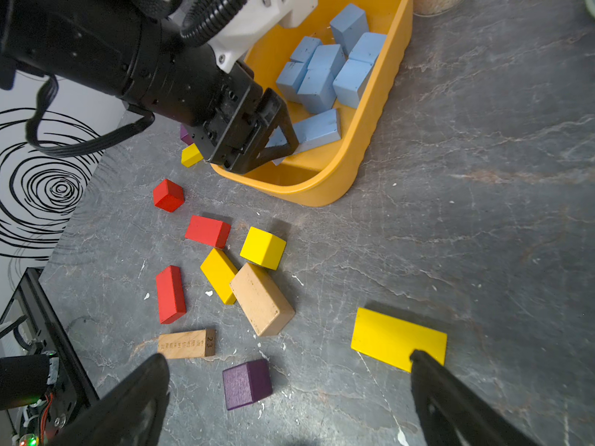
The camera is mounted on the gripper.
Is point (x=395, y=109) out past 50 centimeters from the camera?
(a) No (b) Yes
a

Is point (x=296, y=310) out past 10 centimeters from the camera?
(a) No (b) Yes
b

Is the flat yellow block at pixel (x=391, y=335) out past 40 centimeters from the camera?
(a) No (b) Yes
a

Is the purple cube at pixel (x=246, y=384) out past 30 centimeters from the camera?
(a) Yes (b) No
b

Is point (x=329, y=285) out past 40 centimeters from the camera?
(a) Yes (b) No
b

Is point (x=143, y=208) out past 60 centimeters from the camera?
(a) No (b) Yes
a

